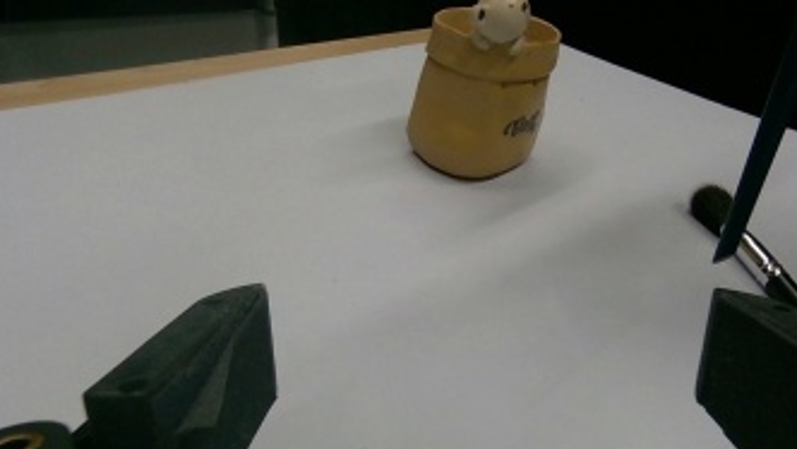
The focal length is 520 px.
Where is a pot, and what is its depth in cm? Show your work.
Pixel: (478, 99)
Opposite edges: (422, 72), (543, 102)
Apparent size = √((543 − 422)² + (102 − 72)²) = 125 px
Physical size ≈ 7.2 cm
Depth = focal length × physical size / apparent size = 520 × 7.2 / 125 = 30.0 cm
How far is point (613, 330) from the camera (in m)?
0.230
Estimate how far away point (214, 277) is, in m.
0.224
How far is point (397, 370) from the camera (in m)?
0.198
